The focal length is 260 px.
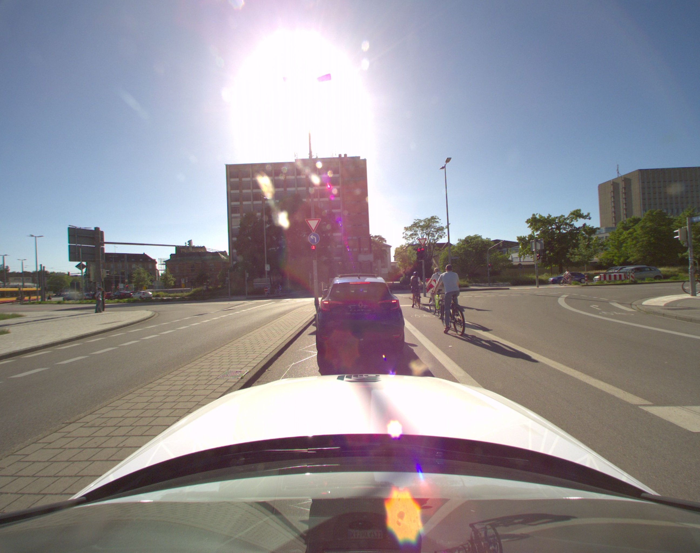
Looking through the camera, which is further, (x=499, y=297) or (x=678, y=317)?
(x=499, y=297)

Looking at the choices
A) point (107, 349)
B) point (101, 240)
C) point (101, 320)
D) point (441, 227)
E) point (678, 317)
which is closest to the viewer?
point (107, 349)

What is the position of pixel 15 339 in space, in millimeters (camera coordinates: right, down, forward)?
(-11493, 2146, 8868)

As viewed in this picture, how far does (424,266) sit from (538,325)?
31287 mm

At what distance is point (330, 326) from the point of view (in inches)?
197

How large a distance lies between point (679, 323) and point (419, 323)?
23.6ft

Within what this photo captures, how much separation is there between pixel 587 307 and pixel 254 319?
44.5ft

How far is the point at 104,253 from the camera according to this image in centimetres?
1988

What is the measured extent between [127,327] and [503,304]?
16232 mm

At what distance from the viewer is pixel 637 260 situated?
4713 centimetres

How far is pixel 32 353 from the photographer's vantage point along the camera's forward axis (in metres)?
6.74

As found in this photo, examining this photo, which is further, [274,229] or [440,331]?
[274,229]

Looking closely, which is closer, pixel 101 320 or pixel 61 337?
pixel 61 337

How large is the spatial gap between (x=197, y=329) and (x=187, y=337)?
5.40ft

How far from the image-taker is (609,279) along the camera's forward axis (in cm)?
2341

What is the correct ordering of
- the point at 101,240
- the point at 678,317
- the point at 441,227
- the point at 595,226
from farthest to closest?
the point at 441,227 > the point at 595,226 > the point at 101,240 > the point at 678,317

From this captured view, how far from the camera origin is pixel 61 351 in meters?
6.64

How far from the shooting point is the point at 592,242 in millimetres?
42569

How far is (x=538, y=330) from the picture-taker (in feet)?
23.0

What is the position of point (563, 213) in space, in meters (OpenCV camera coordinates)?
(37.26, -10.80, 46.77)

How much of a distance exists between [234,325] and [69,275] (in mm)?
75138

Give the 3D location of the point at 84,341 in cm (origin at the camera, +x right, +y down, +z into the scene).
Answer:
(-801, 195, 775)

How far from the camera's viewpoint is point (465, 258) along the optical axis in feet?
151
